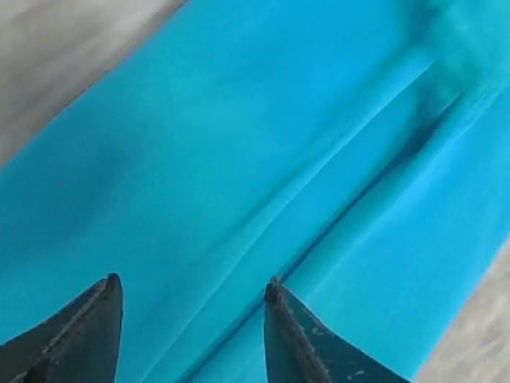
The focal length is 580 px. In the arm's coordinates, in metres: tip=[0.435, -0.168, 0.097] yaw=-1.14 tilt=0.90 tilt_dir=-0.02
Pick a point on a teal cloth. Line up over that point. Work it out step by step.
Teal cloth: pixel (349, 116)
Where the gripper would land: (99, 254)
Error right in the image ≈ 0.121 m
Error up in the image ≈ 0.059 m
Image right, in the arm's axes = (cos(yaw), sin(yaw)) = (cos(-1.14), sin(-1.14)) = (0.418, -0.909)
Image up, in the arm's axes = (-sin(yaw), cos(yaw)) = (0.909, 0.418)
Move = error right × image right + error up × image up = 0.121 × (0.418, -0.909) + 0.059 × (0.909, 0.418) = (0.104, -0.085) m
Target = tip + move = (0.435, -0.168) + (0.104, -0.085) = (0.539, -0.253) m
Length of the move = √(0.104² + (-0.085)²) = 0.134 m
Lined up before the move (within 0.02 m)? 0.134 ≥ 0.02, so no
